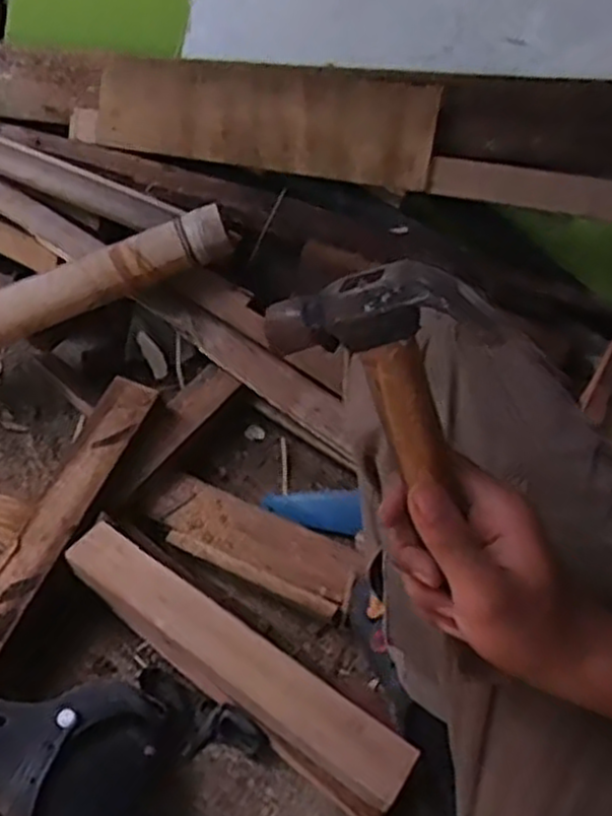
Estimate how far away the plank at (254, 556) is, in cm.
88.4
